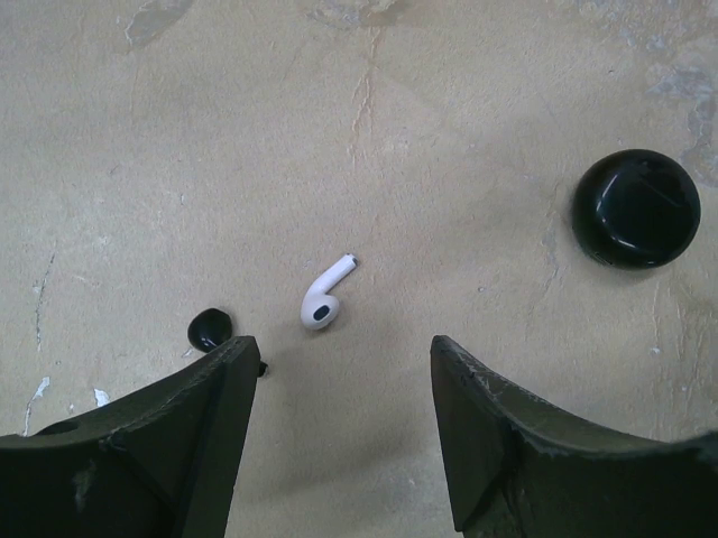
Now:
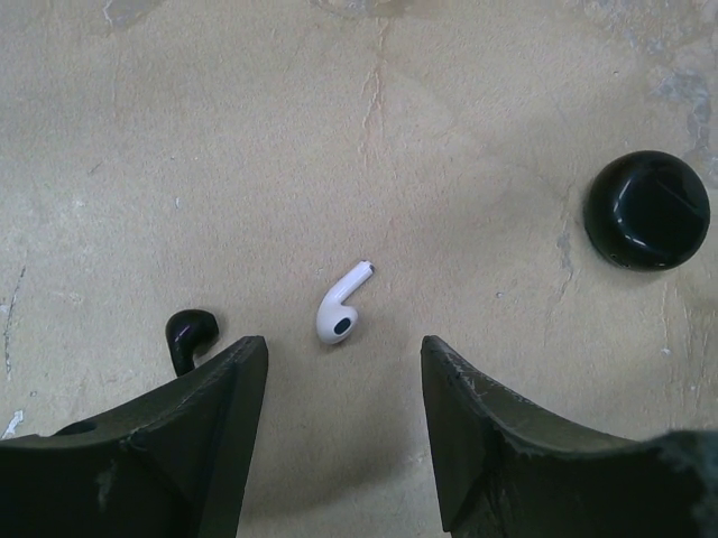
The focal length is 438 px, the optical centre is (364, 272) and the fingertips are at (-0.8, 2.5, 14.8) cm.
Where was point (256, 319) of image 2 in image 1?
[248, 306]
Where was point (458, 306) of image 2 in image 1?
[439, 299]
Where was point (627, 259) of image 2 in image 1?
[611, 257]
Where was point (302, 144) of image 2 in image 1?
[295, 146]
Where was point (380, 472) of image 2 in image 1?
[360, 451]
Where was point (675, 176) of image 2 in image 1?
[666, 175]
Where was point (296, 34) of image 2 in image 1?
[293, 45]
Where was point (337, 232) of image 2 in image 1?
[325, 227]
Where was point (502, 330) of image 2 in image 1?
[482, 323]
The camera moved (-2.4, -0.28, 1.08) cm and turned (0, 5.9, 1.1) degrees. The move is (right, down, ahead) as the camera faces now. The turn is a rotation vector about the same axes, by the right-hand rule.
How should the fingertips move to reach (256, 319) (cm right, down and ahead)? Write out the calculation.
In image 1: (248, 306)
Lens distortion: small
Without the rotation = (248, 306) rotated by (0, -5.9, -1.1) degrees = (199, 310)
Parallax in x = 199 − 256 = -57 px
Pixels from centre = 199 − 364 = -165 px
Depth = (focal length × move right − pixels from centre × move ahead) / parallax = (438 × (-2.4) − (-165) × 1.08) / (-57) = (-1051.2 − (-178.2)) / (-57) = -873 / (-57) = 15.3 cm
Right of the camera = (x − centre x) × depth / focal length = (256 − 364) × 15.3 / 438 = -3.8 cm
Down from the camera = (y − centre y) × depth / focal length = (319 − 272) × 15.3 / 438 = 1.6 cm
Offset = (right, down, depth) − fingertips = (-3.8, 1.6, 15.3) − (-0.8, 2.5, 14.8) = (-3.0, -0.9, 0.5) cm
Would the fingertips close on that exact spot? maybe
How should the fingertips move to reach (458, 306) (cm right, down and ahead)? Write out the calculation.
In image 1: (439, 299)
Lens distortion: small
Without the rotation = (439, 299) rotated by (0, -5.9, -1.1) degrees = (394, 298)
Parallax in x = 394 − 458 = -64 px
Pixels from centre = 394 − 364 = 30 px
Depth = (focal length × move right − pixels from centre × move ahead) / parallax = (438 × (-2.4) − 30 × 1.08) / (-64) = (-1051.2 − 32.4) / (-64) = -1083.6 / (-64) = 16.9 cm
Right of the camera = (x − centre x) × depth / focal length = (458 − 364) × 16.9 / 438 = 3.6 cm
Down from the camera = (y − centre y) × depth / focal length = (306 − 272) × 16.9 / 438 = 1.3 cm
Offset = (right, down, depth) − fingertips = (3.6, 1.3, 16.9) − (-0.8, 2.5, 14.8) = (4.4, -1.2, 2.1) cm
Would the fingertips close on that exact spot? no
